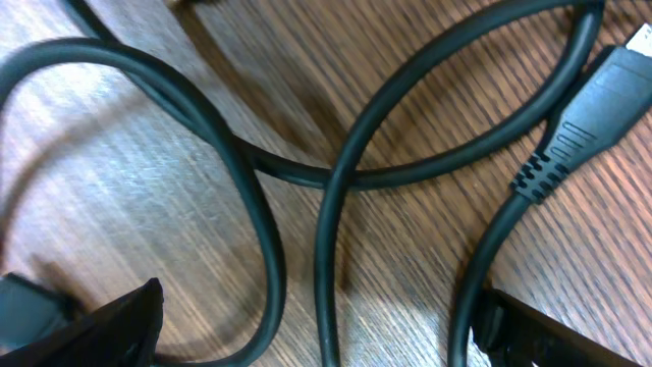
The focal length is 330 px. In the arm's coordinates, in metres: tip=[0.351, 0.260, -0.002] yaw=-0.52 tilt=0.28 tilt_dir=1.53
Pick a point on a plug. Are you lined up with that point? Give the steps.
Plug: at (605, 103)
Where the gripper would land: (324, 296)
Gap right in the image ≈ 0.067 m
Gap up in the image ≈ 0.057 m
Image right, in the arm's axes = (cos(yaw), sin(yaw)) = (cos(-0.52), sin(-0.52)) = (0.868, -0.497)
Image up, in the arm's axes = (-sin(yaw), cos(yaw)) = (0.497, 0.868)
Move = gap right * image right + gap up * image up = 0.067 * (0.868, -0.497) + 0.057 * (0.497, 0.868) = (0.086, 0.016) m
Goal = tip + move = (0.351, 0.260) + (0.086, 0.016) = (0.437, 0.276) m
Length of the move = sqrt(0.086^2 + 0.016^2) = 0.087 m
Lined up (within 0.02 m)? 0.087 >= 0.02, so no
